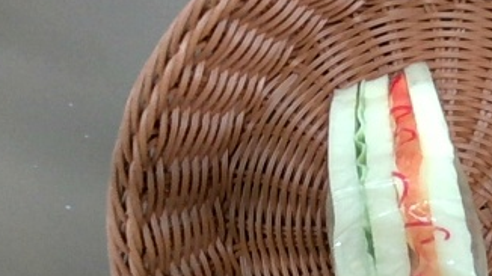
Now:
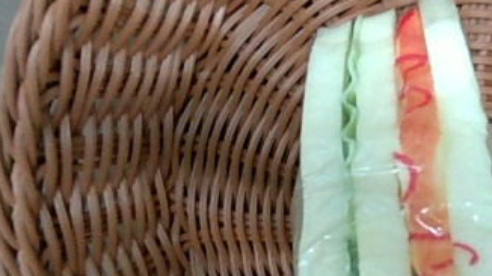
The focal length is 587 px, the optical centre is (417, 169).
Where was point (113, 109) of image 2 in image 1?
[190, 152]
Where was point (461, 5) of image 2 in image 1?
[434, 69]
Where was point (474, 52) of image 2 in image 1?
[445, 101]
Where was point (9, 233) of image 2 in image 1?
[121, 241]
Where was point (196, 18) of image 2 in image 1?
[246, 86]
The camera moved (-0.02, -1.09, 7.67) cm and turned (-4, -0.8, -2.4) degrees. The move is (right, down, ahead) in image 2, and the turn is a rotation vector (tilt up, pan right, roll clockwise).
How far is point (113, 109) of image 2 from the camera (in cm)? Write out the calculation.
Same point in image 1: (190, 152)
Lens distortion: small
With the camera's turn undone = (190, 152) rotated by (4, 0.8, 2.4) degrees = (200, 102)
Disparity in x = 200 - 113 = 87 px
Pixels from centre = 200 - 417 = -217 px
Depth = (focal length × move right - pixels from centre × move ahead) / disparity = (587 × (-0.02) - (-217) × 7.67) / 87 = (-11.74 - (-1664.39)) / 87 = 1652.65 / 87 = 19.0 cm
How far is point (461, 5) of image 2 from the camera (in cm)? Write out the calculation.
Same point in image 1: (434, 69)
Lens distortion: small
With the camera's turn undone = (434, 69) rotated by (4, 0.8, 2.4) degrees = (448, 27)
Disparity in y = 27 - 5 = 22 px
Pixels from centre = 27 - 169 = -142 px
Depth = (focal length × move down - pixels from centre × move ahead) / disparity = (587 × (-1.09) - (-142) × 7.67) / 22 = (-639.83 - (-1089.14)) / 22 = 449.31 / 22 = 20.4 cm
